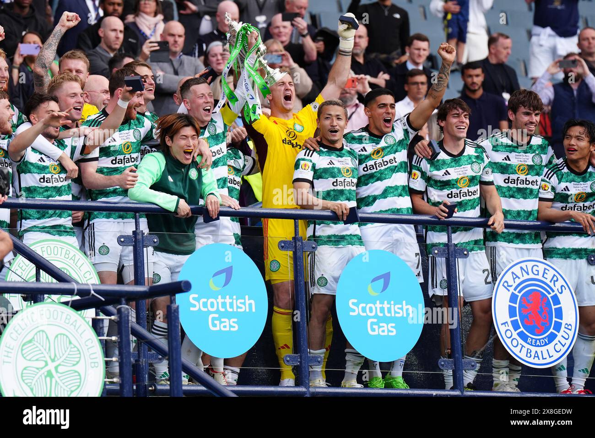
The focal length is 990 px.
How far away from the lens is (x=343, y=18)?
8.29 metres

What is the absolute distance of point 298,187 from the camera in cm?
736

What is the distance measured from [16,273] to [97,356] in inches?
68.0

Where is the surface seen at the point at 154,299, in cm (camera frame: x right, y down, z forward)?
(-93, 52, 639)

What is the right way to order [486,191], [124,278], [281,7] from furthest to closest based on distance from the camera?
[281,7], [486,191], [124,278]

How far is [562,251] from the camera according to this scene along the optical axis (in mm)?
7672

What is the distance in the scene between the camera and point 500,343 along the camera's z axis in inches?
281

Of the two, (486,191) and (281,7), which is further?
(281,7)

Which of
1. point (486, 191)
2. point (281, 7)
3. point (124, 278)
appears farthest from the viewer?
point (281, 7)

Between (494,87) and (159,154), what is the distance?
6031mm

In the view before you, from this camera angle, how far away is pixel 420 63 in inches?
443

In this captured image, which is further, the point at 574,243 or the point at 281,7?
the point at 281,7

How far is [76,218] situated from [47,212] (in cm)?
28

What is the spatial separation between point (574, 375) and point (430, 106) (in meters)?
2.32

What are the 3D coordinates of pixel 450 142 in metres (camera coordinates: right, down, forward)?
(1.21, -0.61, 7.81)

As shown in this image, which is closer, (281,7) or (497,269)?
(497,269)

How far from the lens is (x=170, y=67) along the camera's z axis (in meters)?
9.98

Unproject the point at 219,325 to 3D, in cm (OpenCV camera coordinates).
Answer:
(-51, 69, 644)

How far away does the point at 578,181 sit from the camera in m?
7.95

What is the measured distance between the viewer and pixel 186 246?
257 inches

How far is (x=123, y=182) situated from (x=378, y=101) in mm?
2232

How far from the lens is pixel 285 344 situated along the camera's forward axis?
21.9 feet

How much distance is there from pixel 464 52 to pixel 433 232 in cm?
584
